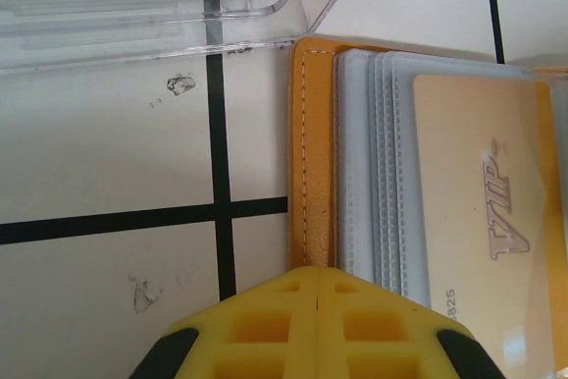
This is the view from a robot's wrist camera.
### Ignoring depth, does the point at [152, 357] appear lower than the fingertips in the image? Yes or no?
Yes.

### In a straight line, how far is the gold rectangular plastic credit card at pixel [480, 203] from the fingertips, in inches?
That's about 1.9 in.

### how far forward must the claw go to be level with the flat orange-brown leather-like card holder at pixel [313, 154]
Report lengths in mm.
Approximately 15 mm.

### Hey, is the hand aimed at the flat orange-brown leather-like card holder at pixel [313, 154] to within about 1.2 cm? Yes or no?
No

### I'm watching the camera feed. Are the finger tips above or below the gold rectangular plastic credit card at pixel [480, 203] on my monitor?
The finger tips appear below the gold rectangular plastic credit card at pixel [480, 203] in the camera image.

